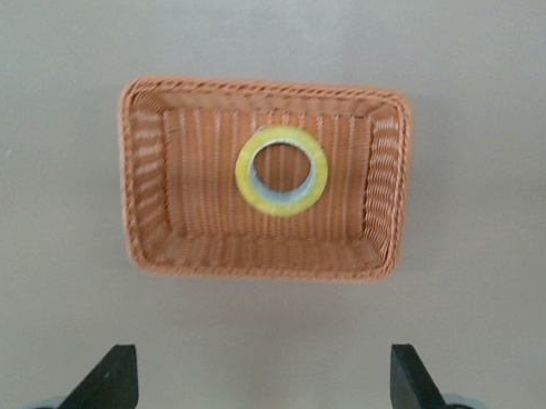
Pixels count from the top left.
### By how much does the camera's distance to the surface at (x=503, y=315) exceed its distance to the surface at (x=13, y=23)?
around 0.100 m

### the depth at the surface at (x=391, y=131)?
around 0.525 m

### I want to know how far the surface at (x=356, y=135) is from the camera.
around 0.564 m

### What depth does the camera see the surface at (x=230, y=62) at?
around 0.547 m

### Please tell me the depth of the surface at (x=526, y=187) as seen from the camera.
around 0.584 m

